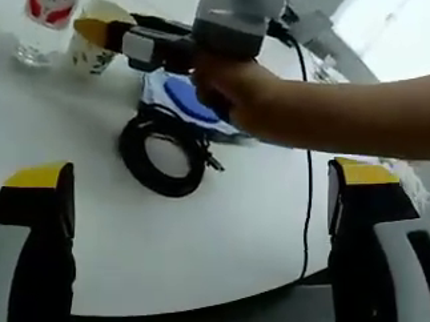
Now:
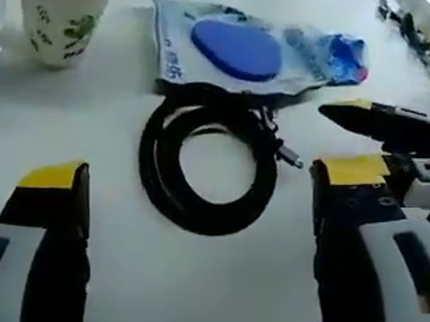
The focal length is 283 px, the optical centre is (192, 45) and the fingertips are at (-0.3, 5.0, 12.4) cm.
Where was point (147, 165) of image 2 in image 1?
[123, 145]
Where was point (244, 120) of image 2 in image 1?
[187, 139]
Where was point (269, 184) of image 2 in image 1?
[199, 176]
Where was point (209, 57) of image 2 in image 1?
[172, 98]
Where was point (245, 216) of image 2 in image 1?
[183, 189]
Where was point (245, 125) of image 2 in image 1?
[187, 142]
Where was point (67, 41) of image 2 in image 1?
[96, 63]
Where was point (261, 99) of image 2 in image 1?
[202, 129]
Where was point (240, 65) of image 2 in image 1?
[191, 108]
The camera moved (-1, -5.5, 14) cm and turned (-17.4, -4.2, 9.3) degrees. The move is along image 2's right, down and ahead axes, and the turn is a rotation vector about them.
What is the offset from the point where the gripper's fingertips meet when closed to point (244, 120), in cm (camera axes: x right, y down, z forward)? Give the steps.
Match in image 1: (187, 139)
Lens distortion: small
Corrected for the turn = (187, 139) rotated by (17.4, 4.2, -9.3) degrees = (215, 48)
Parallax in y = 48 - 120 = -72 px
Pixels from centre = 48 - 45 = 3 px
Depth = (focal length * move down - pixels from centre * move ahead) / parallax = (283 * (-5.5) - 3 * 14) / (-72) = (-1556.5 - 42) / (-72) = -1598.5 / (-72) = 22.2 cm
Right of the camera ≈ 4.2 cm
Down from the camera ≈ 6.1 cm
From the fingertips = (right, down, depth) - fingertips = (4.2, 6.1, 22.2) - (-0.3, 5.0, 12.4) = (4.5, 1.1, 9.8) cm
Between the fingers? no
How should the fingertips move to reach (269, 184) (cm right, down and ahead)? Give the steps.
Match in image 1: (199, 176)
Lens distortion: significant, but it mostly cancels in the depth
Corrected for the turn = (199, 176) rotated by (17.4, 4.2, -9.3) degrees = (231, 79)
Parallax in y = 79 - 184 = -105 px
Pixels from centre = 79 - 45 = 34 px
Depth = (focal length * move down - pixels from centre * move ahead) / parallax = (283 * (-5.5) - 34 * 14) / (-105) = (-1556.5 - 476) / (-105) = -2032.5 / (-105) = 19.4 cm
Right of the camera ≈ 6.0 cm
Down from the camera ≈ 10.7 cm
From the fingertips = (right, down, depth) - fingertips = (6.0, 10.7, 19.4) - (-0.3, 5.0, 12.4) = (6.3, 5.7, 7.0) cm
Between the fingers? no
